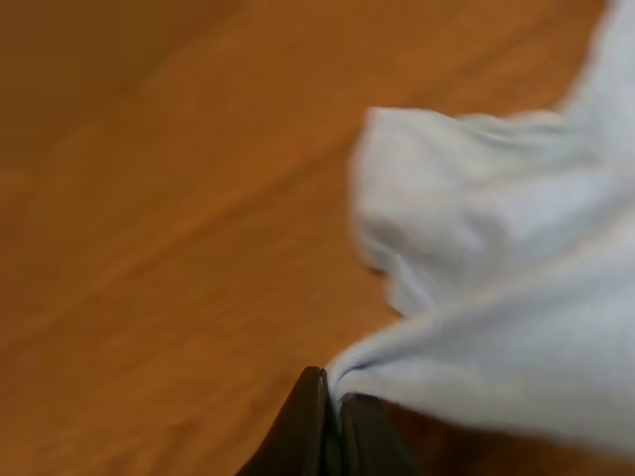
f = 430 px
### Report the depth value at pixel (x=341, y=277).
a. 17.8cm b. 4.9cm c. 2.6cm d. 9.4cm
a. 17.8cm

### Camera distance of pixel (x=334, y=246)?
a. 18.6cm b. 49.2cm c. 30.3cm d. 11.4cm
a. 18.6cm

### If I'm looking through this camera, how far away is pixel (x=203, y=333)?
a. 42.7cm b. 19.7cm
b. 19.7cm

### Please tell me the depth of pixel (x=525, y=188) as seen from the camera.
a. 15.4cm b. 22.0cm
a. 15.4cm

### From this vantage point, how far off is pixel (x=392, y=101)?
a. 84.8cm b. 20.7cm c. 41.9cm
b. 20.7cm

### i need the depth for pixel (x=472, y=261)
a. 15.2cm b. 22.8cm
a. 15.2cm

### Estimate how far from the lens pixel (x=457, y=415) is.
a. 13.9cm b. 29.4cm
a. 13.9cm

